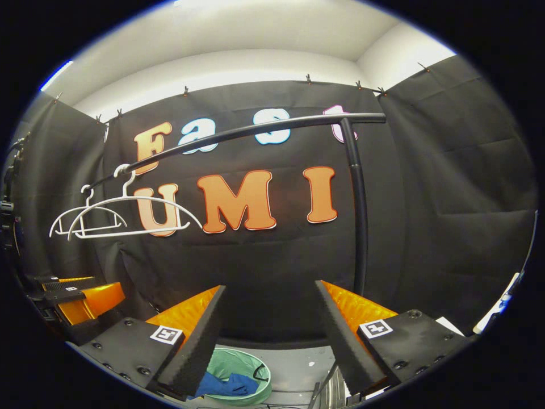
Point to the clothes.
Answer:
(229, 385)

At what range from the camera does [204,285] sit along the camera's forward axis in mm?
914

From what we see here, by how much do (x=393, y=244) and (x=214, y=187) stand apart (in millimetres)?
1096

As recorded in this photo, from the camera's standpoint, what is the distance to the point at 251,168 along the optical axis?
911 millimetres

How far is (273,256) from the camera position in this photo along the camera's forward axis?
0.915 meters

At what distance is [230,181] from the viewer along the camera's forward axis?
0.900 meters

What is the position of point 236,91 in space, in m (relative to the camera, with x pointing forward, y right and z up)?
(0.911, -0.215, 0.799)

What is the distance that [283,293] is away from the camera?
36.42 inches

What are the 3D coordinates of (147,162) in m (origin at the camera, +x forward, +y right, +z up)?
(0.344, -0.292, 0.114)

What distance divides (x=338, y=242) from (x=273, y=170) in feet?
1.822

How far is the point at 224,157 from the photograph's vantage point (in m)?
0.902

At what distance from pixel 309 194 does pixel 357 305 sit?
2.765ft

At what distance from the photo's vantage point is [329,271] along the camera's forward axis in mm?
918

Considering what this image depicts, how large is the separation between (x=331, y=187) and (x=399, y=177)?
484 millimetres

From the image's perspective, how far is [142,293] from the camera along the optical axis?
86.2cm
